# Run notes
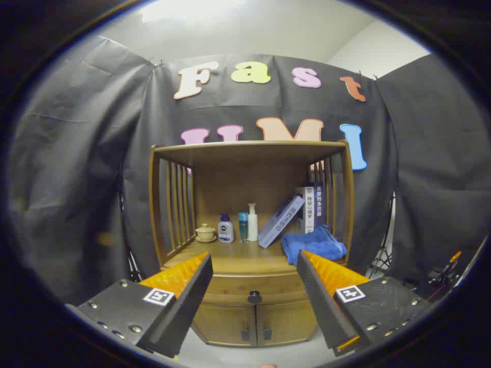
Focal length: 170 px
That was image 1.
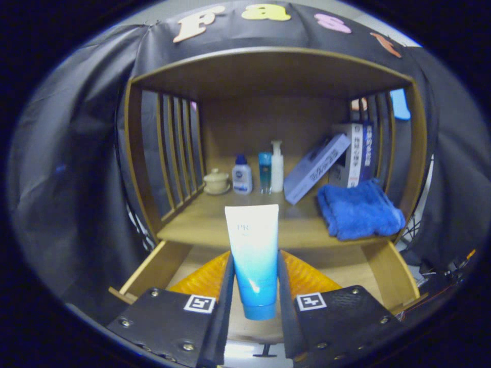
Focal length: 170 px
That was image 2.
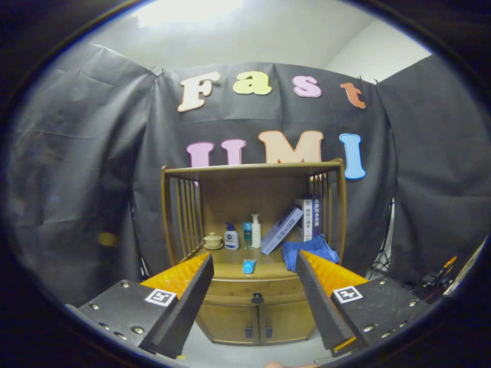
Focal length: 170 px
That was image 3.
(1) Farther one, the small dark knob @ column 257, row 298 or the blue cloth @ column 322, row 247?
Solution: the blue cloth
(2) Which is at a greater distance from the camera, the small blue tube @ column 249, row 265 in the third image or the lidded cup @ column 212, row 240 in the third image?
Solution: the lidded cup
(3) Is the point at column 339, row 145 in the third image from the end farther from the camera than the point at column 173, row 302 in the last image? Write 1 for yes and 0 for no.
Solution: 1
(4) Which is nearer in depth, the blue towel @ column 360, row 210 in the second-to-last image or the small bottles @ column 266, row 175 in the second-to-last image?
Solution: the blue towel
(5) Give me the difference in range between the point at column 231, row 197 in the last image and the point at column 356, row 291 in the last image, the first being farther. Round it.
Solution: 76 cm
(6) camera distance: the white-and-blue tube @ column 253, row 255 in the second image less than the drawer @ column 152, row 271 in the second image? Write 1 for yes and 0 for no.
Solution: 1
